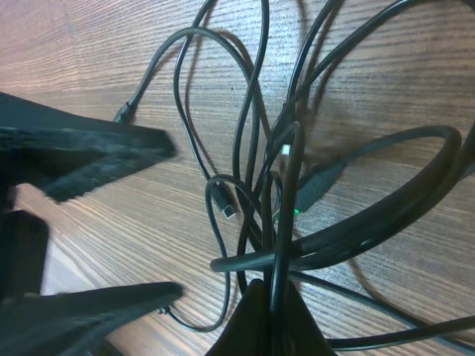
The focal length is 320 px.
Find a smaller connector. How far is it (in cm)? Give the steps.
Location: (221, 193)
Edges: (215, 184), (233, 215)
Apparent span = √((233 - 215)² + (215 - 184)²) = 36 px
Real span ≈ 2.4 cm
Depth = focal length × real span / apparent span = 320 × 2.4 / 36 = 21.3 cm
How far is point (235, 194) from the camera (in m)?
0.212
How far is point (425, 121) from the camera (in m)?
0.130
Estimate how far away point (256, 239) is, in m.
0.204
